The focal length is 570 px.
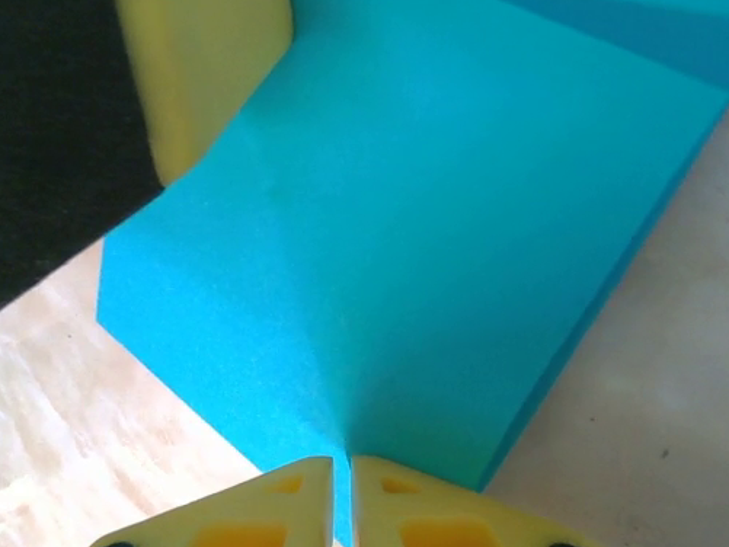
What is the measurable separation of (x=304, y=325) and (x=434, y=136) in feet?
0.128

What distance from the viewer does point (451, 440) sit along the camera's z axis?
88 mm

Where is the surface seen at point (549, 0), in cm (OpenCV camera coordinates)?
(2.1, -3.2, 6.7)

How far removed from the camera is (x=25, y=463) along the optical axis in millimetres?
182

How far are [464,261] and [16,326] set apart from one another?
143 millimetres

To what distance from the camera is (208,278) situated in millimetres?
107

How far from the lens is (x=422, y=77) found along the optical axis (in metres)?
0.076

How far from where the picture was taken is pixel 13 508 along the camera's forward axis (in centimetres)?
19.6

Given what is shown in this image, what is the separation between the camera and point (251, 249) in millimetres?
99

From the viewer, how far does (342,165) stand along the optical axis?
0.086 metres

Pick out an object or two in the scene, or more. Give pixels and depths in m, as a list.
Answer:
- paper (457, 202): 0.078 m

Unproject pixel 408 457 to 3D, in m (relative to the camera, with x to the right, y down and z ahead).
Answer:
(0.007, 0.030, 0.093)

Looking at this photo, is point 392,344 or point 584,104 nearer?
point 584,104

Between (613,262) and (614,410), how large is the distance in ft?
0.065

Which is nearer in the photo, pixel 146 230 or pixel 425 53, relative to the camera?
pixel 425 53

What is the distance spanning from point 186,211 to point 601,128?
0.235 feet

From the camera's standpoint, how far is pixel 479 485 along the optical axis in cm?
8.8

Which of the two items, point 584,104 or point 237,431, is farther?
point 237,431
